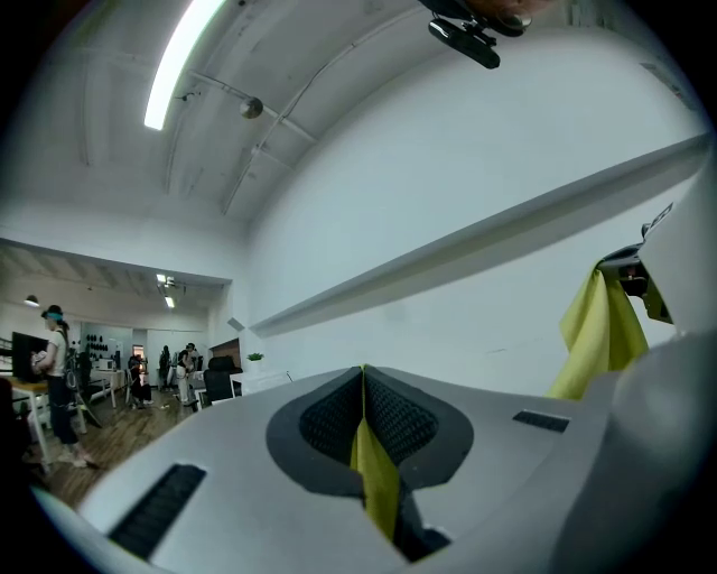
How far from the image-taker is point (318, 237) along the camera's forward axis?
1.111 meters

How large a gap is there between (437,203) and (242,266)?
7.902 feet

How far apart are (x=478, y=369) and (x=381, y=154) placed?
124.1cm

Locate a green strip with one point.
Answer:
[374,482]

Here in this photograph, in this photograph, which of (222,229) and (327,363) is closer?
(327,363)

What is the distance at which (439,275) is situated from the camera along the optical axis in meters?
0.748

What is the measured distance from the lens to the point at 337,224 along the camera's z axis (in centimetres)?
100.9

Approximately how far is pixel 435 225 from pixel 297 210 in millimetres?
1203

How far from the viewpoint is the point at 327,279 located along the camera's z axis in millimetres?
990

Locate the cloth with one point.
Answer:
[599,331]

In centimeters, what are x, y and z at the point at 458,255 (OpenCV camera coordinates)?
(45.0, -14.0, 69.9)

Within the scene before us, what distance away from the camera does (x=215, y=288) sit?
3892mm

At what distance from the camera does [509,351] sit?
0.522 m

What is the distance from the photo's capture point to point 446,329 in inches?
27.52

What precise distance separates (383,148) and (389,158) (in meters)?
0.121

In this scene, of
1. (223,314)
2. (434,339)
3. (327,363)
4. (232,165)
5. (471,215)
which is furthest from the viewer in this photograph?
(223,314)

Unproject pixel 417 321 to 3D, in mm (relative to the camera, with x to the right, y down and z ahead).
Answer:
(280, 172, 789)

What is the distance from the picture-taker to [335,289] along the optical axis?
3.308 feet

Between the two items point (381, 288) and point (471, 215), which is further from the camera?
point (381, 288)
